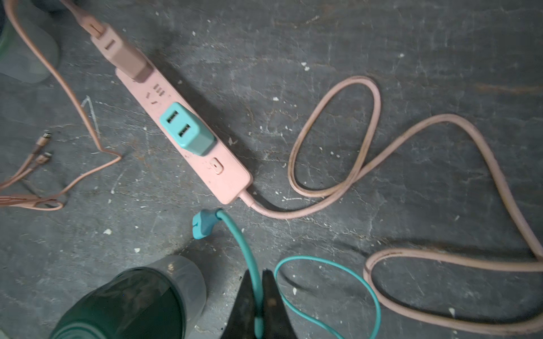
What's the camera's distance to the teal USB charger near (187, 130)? 176 millimetres
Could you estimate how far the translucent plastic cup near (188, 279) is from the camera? 202 millimetres
